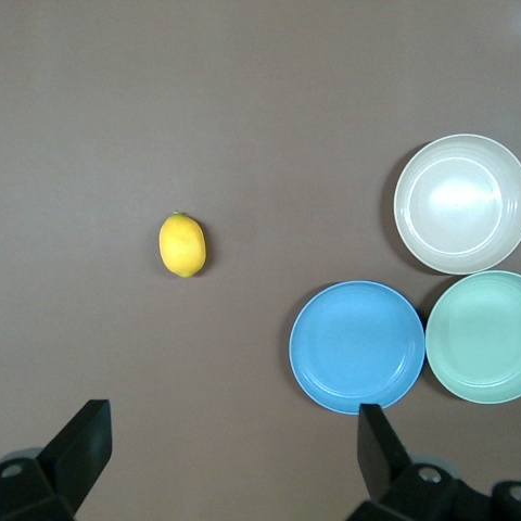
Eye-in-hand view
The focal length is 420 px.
**Where is the lemon located at (182, 241) left-right relative to the gripper fingers, and how far? Answer in centimeters.**
Left 9.6 centimetres

**How far past the fingertips, in the pointing direction, is the lemon located at (182, 241)? Answer in centimeters.**
~40.6 centimetres

**Quick one: in the hand's frame, is the lemon located at (182, 241) up or down from the tool line, and how far? Answer in centimeters.**
Up 5.9 centimetres

